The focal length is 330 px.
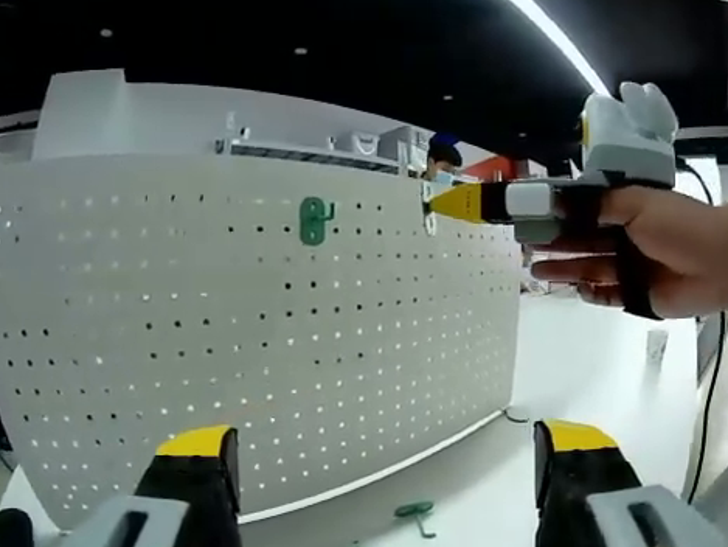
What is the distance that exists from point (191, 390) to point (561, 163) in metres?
5.626

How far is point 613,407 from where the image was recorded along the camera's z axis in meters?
0.443

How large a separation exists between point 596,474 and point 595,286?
7.68 inches

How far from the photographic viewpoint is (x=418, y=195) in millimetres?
374

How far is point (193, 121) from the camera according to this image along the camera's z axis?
2273 millimetres

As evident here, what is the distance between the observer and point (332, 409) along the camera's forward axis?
0.326m

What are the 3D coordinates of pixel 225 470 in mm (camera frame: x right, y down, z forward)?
(-41, 57, 77)

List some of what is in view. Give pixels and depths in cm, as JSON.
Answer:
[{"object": "white perforated mounting plate", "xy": [193, 347], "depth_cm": 24.8}]

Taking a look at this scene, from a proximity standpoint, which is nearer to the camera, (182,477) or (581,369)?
(182,477)

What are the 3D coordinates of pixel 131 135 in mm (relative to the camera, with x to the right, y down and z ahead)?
(-1895, -1097, 1982)

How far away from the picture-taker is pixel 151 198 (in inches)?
8.74

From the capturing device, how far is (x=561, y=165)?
4.396m

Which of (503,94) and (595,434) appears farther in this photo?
(503,94)

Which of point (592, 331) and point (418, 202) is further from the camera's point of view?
point (592, 331)

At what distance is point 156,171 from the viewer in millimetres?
221

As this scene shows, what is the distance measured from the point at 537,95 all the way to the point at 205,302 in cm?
383.7

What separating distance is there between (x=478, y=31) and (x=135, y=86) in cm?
288.5

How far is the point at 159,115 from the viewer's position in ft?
6.897
